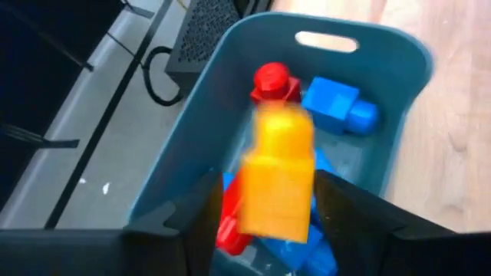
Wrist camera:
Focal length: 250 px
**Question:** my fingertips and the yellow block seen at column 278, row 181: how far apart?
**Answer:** 1.0 centimetres

